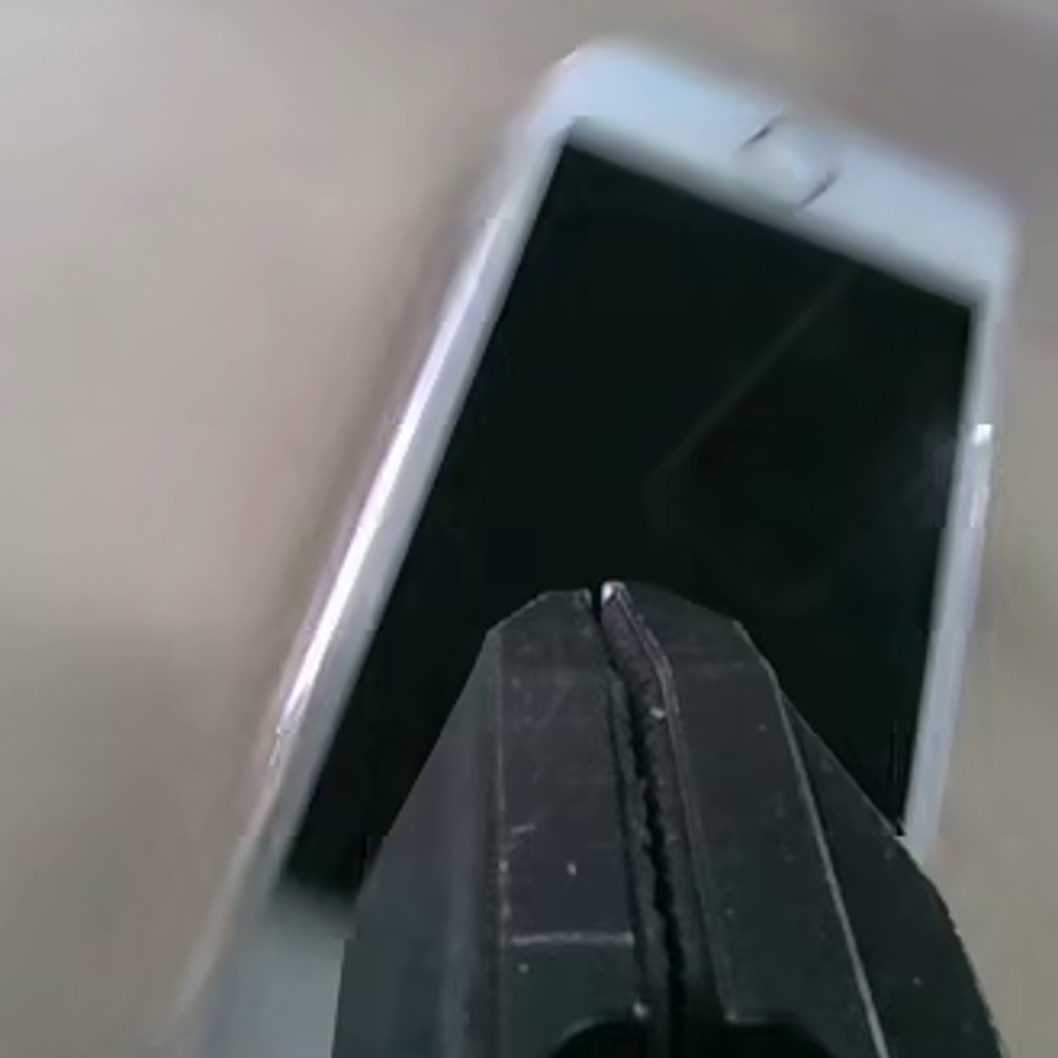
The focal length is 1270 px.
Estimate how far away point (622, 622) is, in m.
0.085
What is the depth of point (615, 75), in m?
0.145
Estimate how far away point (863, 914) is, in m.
0.062
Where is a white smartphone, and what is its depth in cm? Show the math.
Position in the image: (789, 323)
Opposite edges: (379, 454), (973, 609)
Size in the image = √((973 − 379)² + (609 − 454)²) = 614 px
Physical size ≈ 6.0 cm
Distance from the camera = focal length × physical size ÷ size in the image = 1270 × 6.0 ÷ 614 = 12.4 cm
